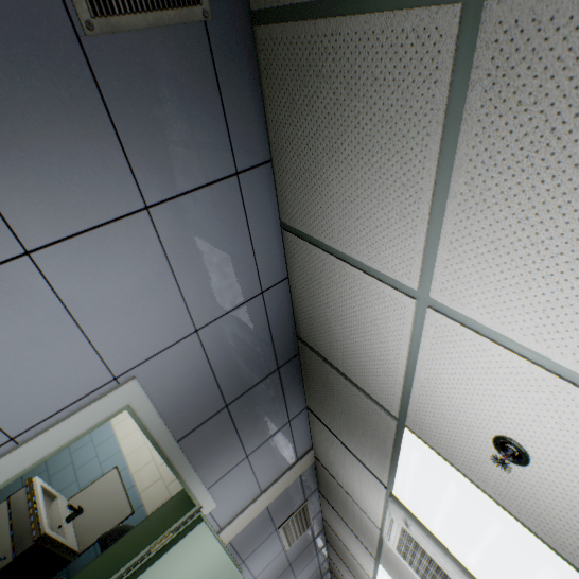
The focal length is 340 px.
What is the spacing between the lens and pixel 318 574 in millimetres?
6842

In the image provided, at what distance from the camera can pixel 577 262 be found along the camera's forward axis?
91cm

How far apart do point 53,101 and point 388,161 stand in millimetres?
1204

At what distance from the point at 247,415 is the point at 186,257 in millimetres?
1582

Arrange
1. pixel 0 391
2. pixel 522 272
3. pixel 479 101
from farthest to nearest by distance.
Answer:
pixel 0 391
pixel 522 272
pixel 479 101

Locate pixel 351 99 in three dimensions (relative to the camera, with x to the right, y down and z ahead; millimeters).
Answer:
(227, -699, 1219)

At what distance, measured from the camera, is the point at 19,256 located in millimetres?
1313

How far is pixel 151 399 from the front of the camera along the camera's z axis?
2.07 metres

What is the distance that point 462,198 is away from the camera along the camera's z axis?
42.3 inches

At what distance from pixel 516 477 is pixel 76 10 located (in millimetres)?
2458

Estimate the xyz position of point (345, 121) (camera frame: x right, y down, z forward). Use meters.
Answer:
(0.22, -0.65, 1.29)

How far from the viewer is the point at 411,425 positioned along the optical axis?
77.9 inches

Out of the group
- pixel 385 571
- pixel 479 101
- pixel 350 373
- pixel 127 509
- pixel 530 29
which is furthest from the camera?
pixel 385 571

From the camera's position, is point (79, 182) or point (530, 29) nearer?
point (530, 29)

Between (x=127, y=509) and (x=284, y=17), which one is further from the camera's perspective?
(x=127, y=509)

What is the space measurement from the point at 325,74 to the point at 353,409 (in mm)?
2127

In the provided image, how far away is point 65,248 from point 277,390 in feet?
6.60

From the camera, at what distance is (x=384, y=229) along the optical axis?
1405 mm

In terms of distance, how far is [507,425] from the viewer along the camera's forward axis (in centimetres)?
140

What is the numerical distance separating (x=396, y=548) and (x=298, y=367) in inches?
71.5

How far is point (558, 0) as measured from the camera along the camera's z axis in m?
0.70

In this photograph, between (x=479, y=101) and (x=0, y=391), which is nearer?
(x=479, y=101)

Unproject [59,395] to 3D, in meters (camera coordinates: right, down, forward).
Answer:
(-1.13, 0.51, 1.69)
